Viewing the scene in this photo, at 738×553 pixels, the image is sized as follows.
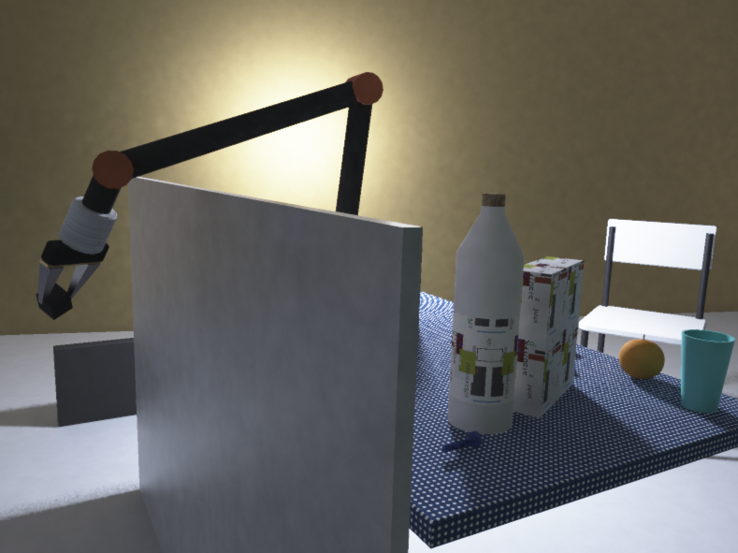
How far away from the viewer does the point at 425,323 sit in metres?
1.383

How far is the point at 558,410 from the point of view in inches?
35.47

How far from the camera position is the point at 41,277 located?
1.005 meters

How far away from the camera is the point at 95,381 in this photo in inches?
97.75

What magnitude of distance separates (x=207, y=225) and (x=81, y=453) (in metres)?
1.564

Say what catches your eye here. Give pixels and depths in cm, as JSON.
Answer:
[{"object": "bottle", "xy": [485, 323], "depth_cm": 78.7}, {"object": "box", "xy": [547, 333], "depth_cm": 85.0}, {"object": "bolt", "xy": [470, 440], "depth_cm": 76.6}, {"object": "block", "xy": [56, 302], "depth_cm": 104.0}]

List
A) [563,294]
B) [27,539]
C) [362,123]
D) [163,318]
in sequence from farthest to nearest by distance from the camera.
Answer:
[27,539], [163,318], [362,123], [563,294]

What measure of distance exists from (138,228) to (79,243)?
0.737m

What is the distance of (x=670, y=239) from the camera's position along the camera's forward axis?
2.616 m

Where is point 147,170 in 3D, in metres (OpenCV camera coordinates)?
(-0.360, -0.172, 1.009)

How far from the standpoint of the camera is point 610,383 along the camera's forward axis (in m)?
1.024

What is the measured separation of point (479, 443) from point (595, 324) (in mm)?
1849

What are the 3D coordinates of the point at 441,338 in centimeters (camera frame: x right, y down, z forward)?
(14.7, 12.6, 126.5)

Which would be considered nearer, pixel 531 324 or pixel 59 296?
pixel 531 324

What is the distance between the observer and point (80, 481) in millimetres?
2043

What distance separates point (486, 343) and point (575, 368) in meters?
0.382

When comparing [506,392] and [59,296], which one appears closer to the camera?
[506,392]

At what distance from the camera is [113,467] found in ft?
7.027
